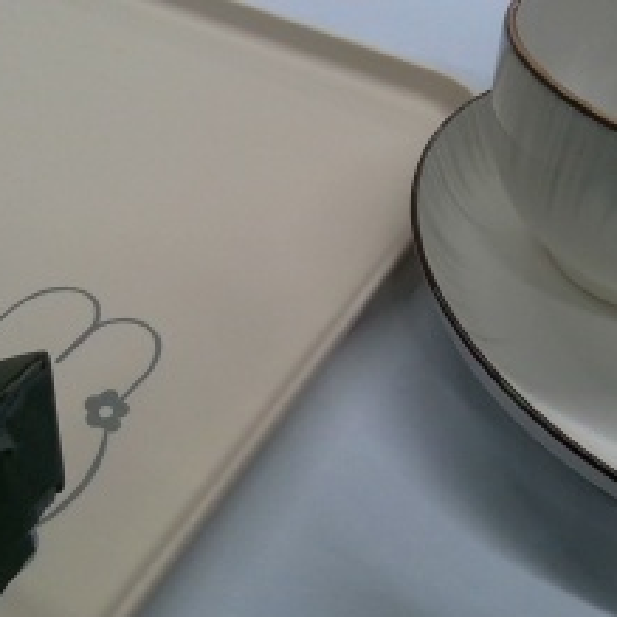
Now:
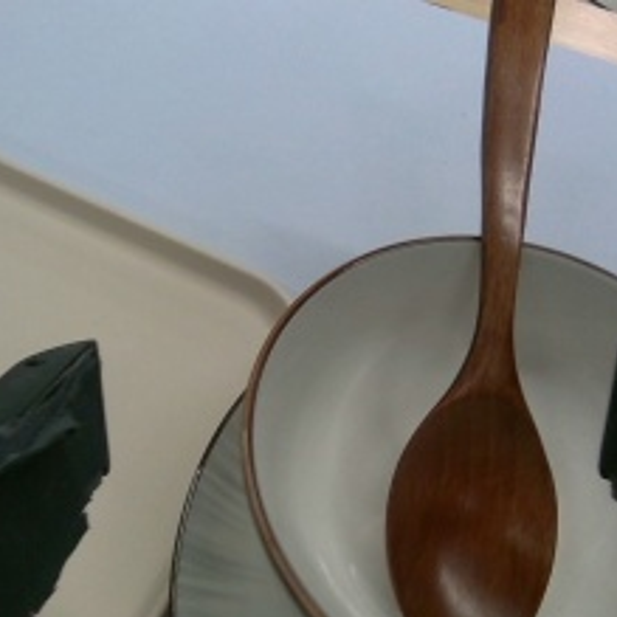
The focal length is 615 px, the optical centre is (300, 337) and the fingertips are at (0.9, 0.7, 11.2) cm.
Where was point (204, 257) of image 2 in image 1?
[380, 60]
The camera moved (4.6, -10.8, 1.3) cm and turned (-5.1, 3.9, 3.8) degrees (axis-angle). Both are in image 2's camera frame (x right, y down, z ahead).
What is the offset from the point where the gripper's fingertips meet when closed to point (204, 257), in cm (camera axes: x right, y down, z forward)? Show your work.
Match in image 1: (380, 60)
Lens distortion: small
Corrected for the turn = (380, 60) rotated by (5.1, -3.9, -3.8) degrees = (319, -11)
Shift in y = -11 - 257 = -268 px
Pixels from centre = -11 - 337 = -348 px
Depth = (focal length × move down - pixels from centre × move ahead) / shift = (615 × (-10.8) - (-348) × 1.3) / (-268) = (-6642 - (-452.4)) / (-268) = -6189.6 / (-268) = 23.1 cm
Right of the camera = (x - centre x) × depth / focal length = (204 - 300) × 23.1 / 615 = -3.6 cm
Down from the camera = (y - centre y) × depth / focal length = (257 - 337) × 23.1 / 615 = -3.0 cm
From the fingertips = (right, down, depth) - fingertips = (-3.6, -3.0, 23.1) - (0.9, 0.7, 11.2) = (-4.5, -3.7, 11.9) cm
Between the fingers? no
